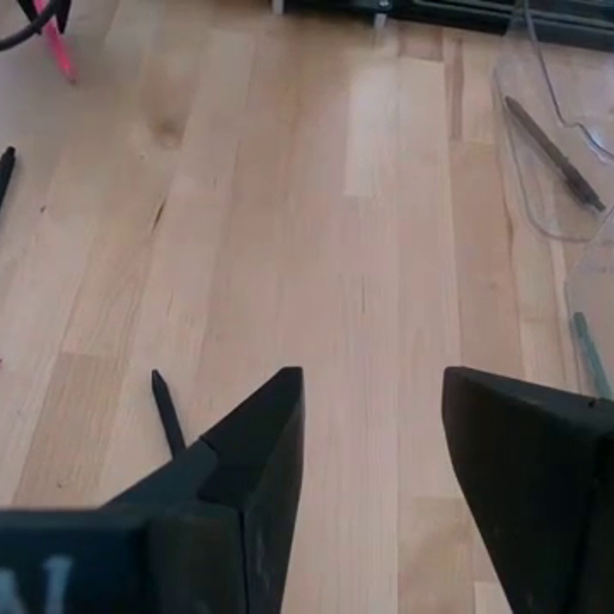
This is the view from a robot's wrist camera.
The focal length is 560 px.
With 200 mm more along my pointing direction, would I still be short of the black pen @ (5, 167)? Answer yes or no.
yes
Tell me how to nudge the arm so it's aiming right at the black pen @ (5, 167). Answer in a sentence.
In the wrist camera view, aligning the jaws with the black pen @ (5, 167) takes a move of 269 mm to the left and 4 mm up.
